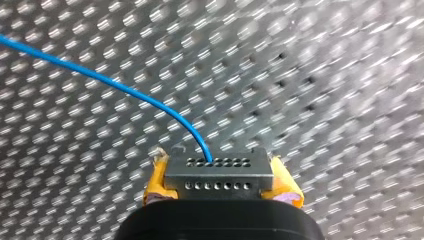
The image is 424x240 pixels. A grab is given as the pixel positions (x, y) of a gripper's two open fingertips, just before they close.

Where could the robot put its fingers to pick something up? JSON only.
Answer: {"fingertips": [[118, 97], [121, 59]]}

